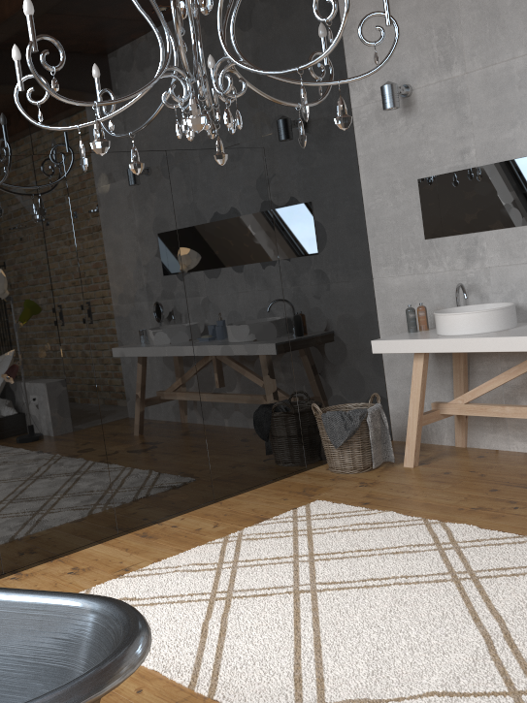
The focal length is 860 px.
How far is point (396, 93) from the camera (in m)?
5.198
